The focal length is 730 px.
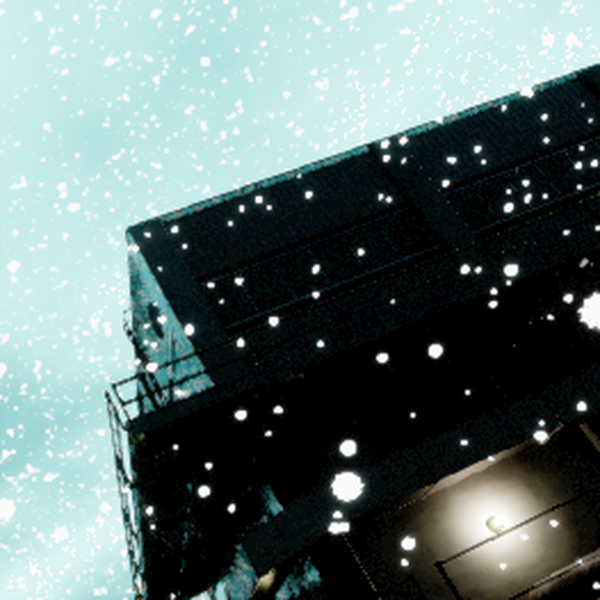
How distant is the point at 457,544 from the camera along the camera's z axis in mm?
17308

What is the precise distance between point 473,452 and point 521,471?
2212mm

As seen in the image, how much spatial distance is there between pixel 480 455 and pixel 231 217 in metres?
9.85

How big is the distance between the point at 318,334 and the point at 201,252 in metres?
4.13

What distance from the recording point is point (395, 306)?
835 inches

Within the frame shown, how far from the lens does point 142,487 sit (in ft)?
54.2

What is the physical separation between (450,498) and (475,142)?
1214cm

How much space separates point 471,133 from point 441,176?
218 centimetres

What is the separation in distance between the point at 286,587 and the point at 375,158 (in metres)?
13.2

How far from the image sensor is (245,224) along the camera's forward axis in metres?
22.1

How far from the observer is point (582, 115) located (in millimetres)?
26846

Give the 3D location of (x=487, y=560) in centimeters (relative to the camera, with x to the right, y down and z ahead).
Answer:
(433, 618, 1719)

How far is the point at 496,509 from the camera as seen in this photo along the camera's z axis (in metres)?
18.0

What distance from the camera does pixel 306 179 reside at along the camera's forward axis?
23.5 meters

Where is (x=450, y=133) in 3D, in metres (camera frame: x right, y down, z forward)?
(4.42, -4.83, 25.54)

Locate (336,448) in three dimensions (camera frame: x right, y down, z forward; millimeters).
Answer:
(861, 3787, 18280)

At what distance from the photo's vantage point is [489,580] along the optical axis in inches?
665

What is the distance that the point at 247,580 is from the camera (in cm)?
1733
